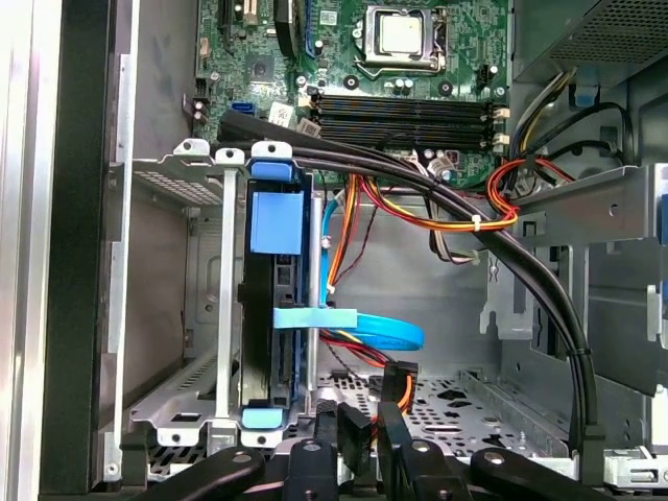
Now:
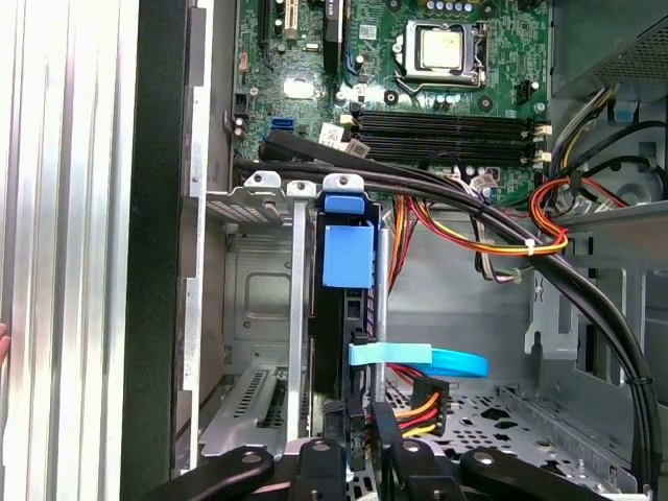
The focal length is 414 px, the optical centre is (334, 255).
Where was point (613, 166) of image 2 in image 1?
[574, 150]
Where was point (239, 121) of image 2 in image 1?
[199, 105]
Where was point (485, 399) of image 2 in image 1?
[446, 382]
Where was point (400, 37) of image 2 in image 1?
[360, 22]
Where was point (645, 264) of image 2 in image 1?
[590, 239]
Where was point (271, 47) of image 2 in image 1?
[232, 33]
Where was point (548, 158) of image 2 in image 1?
[506, 140]
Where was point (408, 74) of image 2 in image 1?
[368, 59]
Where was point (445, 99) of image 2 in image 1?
[404, 84]
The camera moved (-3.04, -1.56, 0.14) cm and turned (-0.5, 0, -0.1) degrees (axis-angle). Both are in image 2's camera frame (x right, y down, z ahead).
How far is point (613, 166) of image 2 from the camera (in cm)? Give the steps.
In image 1: (574, 150)
Lens distortion: small
Corrected for the turn = (574, 150) rotated by (0.5, 0, 0.1) degrees = (575, 147)
Disparity in x = 575 - 613 = -38 px
Pixels from centre = 575 - 334 = 241 px
Depth = (focal length * move right - pixels from centre * move ahead) / disparity = (414 * (-3.04) - 241 * 0.14) / (-38) = (-1258.56 - 33.74) / (-38) = -1292.3 / (-38) = 34.0 cm
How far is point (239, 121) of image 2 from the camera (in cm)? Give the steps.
In image 1: (199, 105)
Lens distortion: small
Corrected for the turn = (199, 105) rotated by (0.5, 0, 0.1) degrees = (199, 101)
Disparity in x = 199 - 239 = -40 px
Pixels from centre = 199 - 334 = -135 px
Depth = (focal length * move right - pixels from centre * move ahead) / disparity = (414 * (-3.04) - (-135) * 0.14) / (-40) = (-1258.56 - (-18.9)) / (-40) = -1239.66 / (-40) = 31.0 cm
